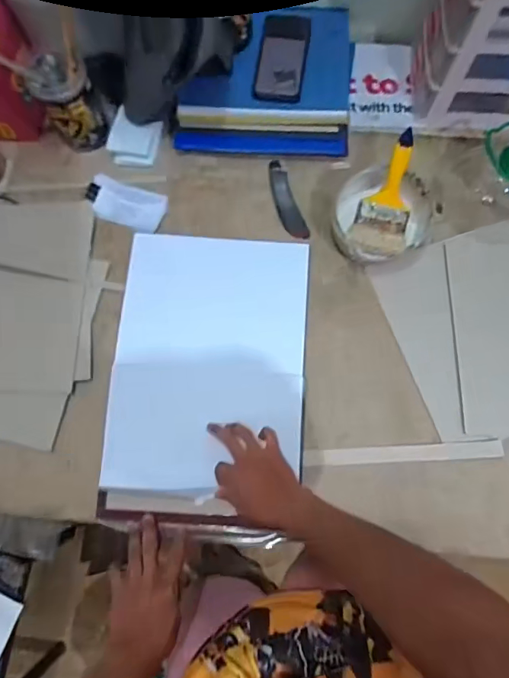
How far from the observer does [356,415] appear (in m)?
0.640

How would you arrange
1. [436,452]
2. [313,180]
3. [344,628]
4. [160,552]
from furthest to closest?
[313,180] > [436,452] > [160,552] > [344,628]

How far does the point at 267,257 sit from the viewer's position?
27.23 inches

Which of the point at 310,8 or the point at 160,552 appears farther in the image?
the point at 310,8

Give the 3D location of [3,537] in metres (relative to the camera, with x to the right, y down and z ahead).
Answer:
(-0.502, 0.397, 0.877)

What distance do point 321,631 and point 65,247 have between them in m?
0.628

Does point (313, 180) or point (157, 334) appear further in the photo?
point (313, 180)

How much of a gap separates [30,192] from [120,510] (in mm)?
521

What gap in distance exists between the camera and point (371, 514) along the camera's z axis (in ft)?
2.069

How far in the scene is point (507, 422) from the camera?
0.633m

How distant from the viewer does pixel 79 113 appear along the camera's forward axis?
2.245 ft

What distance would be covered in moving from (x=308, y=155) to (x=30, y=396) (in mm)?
583

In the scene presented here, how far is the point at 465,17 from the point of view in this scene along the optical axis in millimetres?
591

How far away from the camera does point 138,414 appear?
634 mm

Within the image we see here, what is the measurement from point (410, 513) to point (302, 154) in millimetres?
593

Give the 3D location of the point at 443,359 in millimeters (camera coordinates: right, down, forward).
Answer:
(294, 33, 684)

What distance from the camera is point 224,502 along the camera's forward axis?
59.8cm

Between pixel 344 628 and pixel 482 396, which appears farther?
pixel 482 396

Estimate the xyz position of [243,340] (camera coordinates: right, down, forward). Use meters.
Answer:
(-0.017, 0.003, 0.661)

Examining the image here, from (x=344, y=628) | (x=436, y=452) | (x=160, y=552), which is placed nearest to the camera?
(x=344, y=628)

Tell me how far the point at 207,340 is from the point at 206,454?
0.168m

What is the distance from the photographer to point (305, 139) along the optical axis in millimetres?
737

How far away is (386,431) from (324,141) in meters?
0.482
